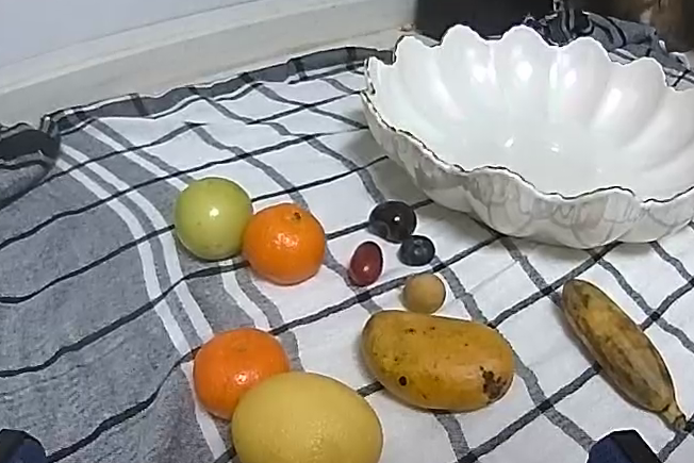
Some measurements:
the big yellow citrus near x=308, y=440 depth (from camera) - 240 millimetres
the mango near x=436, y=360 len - 74 millimetres
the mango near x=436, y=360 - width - 45 millimetres
